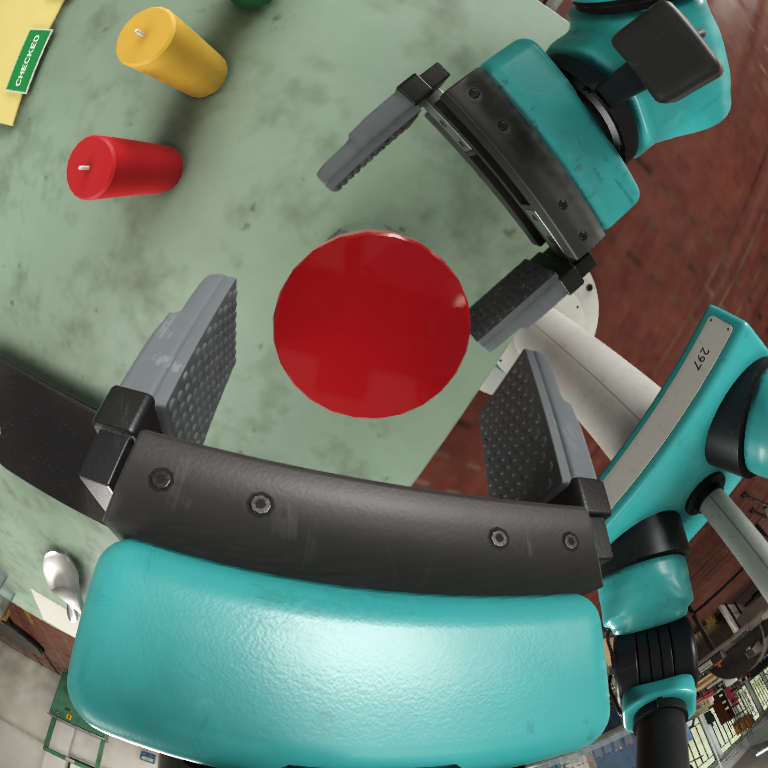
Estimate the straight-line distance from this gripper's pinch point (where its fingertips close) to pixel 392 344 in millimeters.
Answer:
22

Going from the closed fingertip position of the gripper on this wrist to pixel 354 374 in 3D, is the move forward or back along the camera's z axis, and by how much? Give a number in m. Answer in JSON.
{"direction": "forward", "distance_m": 0.025}

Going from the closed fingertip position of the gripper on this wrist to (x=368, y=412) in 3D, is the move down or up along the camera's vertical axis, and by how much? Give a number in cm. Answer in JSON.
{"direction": "down", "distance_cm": 2.2}

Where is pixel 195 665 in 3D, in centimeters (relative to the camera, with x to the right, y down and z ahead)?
(-2.6, 3.8, 3.9)

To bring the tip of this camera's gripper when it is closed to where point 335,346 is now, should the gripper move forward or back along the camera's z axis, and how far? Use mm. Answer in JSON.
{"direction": "forward", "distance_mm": 19}

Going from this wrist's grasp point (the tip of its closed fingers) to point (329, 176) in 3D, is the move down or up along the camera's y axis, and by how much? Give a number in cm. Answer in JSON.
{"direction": "up", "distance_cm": 7.4}

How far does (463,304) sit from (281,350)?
2.87 inches

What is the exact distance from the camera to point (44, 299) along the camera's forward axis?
0.816 feet

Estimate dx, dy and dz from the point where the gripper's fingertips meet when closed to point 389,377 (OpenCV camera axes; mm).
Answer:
(6, 7, 27)

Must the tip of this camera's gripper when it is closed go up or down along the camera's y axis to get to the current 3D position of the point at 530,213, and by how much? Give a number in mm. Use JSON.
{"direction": "up", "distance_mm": 71}

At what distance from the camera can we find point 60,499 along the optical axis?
333mm

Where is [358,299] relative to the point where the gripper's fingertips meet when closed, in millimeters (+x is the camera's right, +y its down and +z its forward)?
(-6, -21, 11)

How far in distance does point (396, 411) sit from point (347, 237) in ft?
0.245

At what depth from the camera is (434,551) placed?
0.204 feet

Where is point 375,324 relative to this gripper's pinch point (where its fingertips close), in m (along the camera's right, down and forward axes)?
(0.000, -0.013, 0.016)

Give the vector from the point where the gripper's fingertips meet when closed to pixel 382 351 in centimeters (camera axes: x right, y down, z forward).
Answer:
(0.3, -0.3, 2.1)

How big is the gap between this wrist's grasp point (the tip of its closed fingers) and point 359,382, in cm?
2.9

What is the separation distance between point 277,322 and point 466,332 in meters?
0.074

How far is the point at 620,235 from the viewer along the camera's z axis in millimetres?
1069

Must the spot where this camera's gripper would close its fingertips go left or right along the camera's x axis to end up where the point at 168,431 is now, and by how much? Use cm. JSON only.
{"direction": "left", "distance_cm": 4.6}
